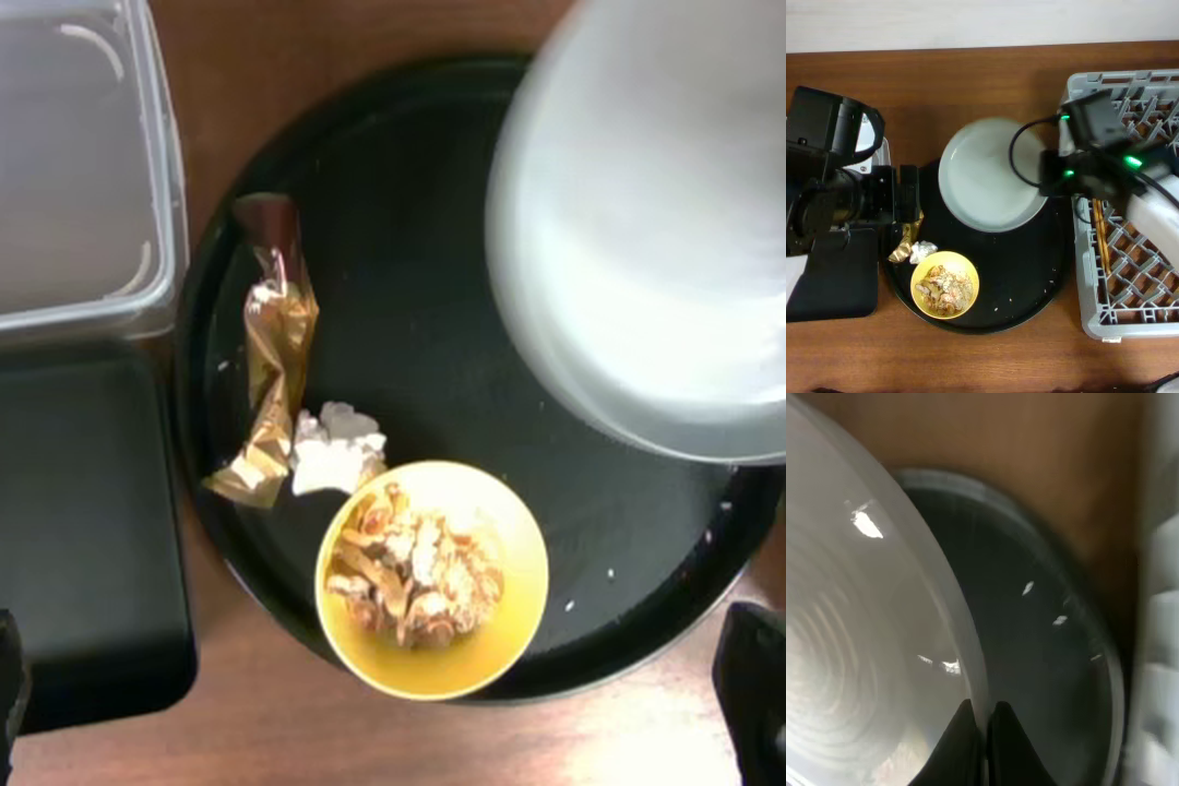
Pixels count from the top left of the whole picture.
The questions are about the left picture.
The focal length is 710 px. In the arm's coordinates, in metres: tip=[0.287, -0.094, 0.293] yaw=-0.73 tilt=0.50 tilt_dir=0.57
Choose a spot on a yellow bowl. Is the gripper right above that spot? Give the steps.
Yellow bowl: pixel (433, 578)
Going straight down, the gripper lands at: (300, 472)
Error right in the image ≈ 0.073 m
Error up in the image ≈ -0.058 m
Image right, in the arm's axes = (cos(yaw), sin(yaw)) = (cos(-0.73), sin(-0.73)) = (0.745, -0.667)
Image up, in the arm's axes = (-sin(yaw), cos(yaw)) = (0.667, 0.745)
Move = error right × image right + error up × image up = 0.073 × (0.745, -0.667) + (-0.058) × (0.667, 0.745) = (0.016, -0.092) m
Goal = tip + move = (0.287, -0.094) + (0.016, -0.092) = (0.303, -0.186) m
Distance to move = √(0.016² + (-0.092)²) = 0.093 m
Lined up (within 0.02 m)? 0.093 ≥ 0.02, so no
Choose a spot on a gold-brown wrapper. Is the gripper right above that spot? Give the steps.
Gold-brown wrapper: pixel (266, 358)
Going straight down, the gripper lands at: (300, 472)
Error right in the image ≈ -0.017 m
Error up in the image ≈ 0.058 m
Image right, in the arm's axes = (cos(yaw), sin(yaw)) = (cos(-0.73), sin(-0.73)) = (0.745, -0.667)
Image up, in the arm's axes = (-sin(yaw), cos(yaw)) = (0.667, 0.745)
Move = error right × image right + error up × image up = -0.017 × (0.745, -0.667) + 0.058 × (0.667, 0.745) = (0.026, 0.055) m
Goal = tip + move = (0.287, -0.094) + (0.026, 0.055) = (0.313, -0.039) m
Distance to move = √(0.026² + 0.055²) = 0.061 m
Lined up (within 0.02 m)? 0.061 ≥ 0.02, so no
